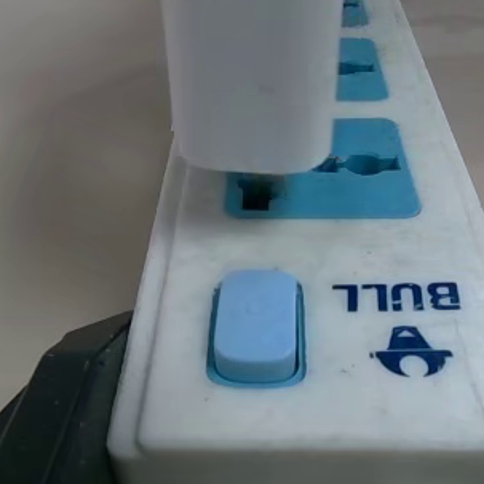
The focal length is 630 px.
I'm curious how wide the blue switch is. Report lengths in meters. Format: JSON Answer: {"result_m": 0.013}
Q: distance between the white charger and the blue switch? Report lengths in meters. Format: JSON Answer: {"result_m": 0.036}
